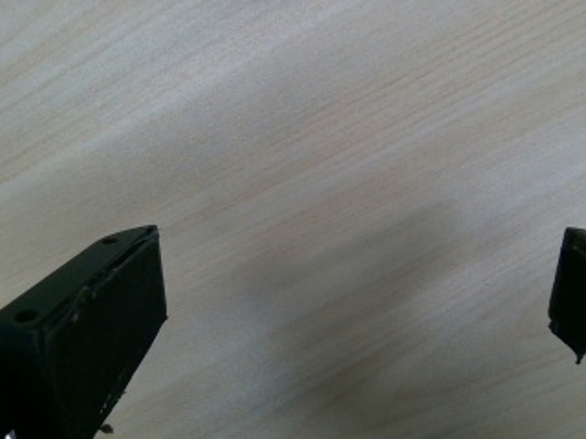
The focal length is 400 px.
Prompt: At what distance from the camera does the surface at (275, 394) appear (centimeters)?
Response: 13.4 cm

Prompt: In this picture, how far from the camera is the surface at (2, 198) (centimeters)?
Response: 13.5 cm

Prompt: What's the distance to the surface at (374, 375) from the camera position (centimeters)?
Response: 13.1 cm

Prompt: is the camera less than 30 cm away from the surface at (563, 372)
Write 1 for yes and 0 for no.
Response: 1

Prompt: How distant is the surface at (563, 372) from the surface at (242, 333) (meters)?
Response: 0.108 m

